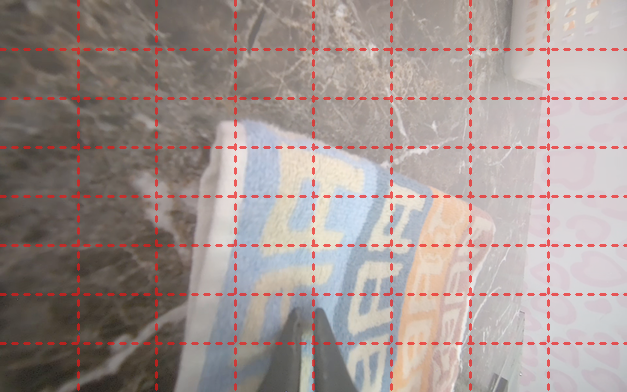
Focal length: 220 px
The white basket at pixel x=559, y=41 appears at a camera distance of 21.2 cm.
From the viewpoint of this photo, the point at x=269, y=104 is 8.3 cm away.
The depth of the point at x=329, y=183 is 8.3 cm.
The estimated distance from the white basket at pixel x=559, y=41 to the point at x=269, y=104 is 31.0 cm.
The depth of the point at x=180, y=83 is 6.5 cm.
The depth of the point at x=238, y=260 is 7.0 cm.
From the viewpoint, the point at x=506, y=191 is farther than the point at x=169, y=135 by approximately 25.4 cm.
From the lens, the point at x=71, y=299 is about 5.5 cm away.
